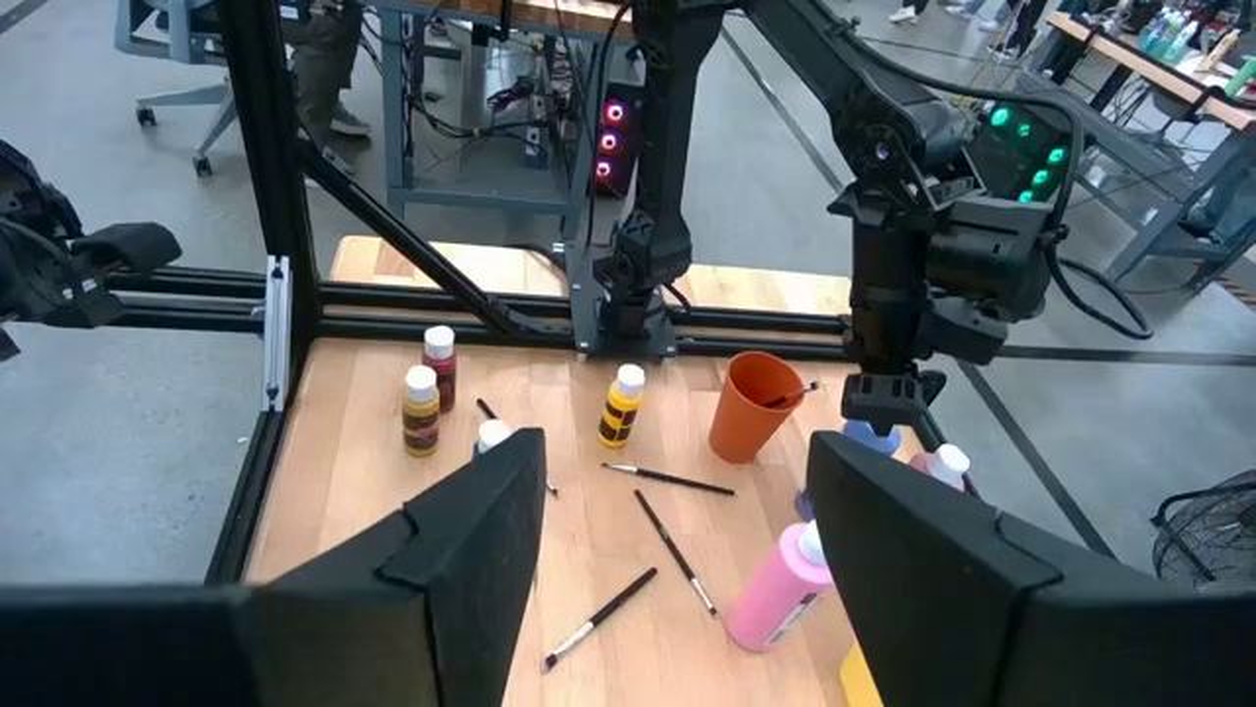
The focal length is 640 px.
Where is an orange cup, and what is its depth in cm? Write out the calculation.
Pixel: (760, 380)
Edge pixels: (738, 462), (774, 356)
Size in the image = sqrt((774 - 738)^2 + (462 - 356)^2) = 112 px
Real size ≈ 12.1 cm
Distance = focal length * real size / size in the image = 640 * 12.1 / 112 = 69.1 cm
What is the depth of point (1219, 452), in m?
2.287
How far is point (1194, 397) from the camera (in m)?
2.515
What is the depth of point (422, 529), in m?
0.069
